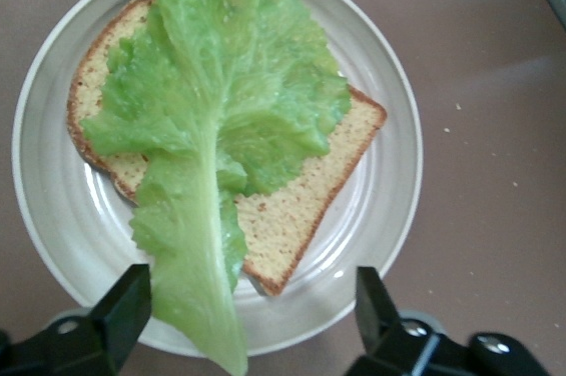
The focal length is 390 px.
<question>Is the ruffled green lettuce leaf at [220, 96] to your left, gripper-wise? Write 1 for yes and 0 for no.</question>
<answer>1</answer>
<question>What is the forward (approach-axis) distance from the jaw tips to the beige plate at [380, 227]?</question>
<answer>About 5.0 cm, forward only.</answer>
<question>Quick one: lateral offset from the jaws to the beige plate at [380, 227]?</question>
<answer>Around 6.5 cm right.</answer>
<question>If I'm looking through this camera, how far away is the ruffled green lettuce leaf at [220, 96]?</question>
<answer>I'd estimate 16.6 cm.</answer>
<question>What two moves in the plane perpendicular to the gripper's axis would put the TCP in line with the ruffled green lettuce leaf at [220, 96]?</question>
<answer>Go 1.5 cm left and 7.7 cm up.</answer>
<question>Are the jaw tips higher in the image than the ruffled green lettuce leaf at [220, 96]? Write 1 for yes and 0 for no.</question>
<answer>0.</answer>
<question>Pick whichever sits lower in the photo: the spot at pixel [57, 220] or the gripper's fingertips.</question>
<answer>The gripper's fingertips are lower in the photo.</answer>
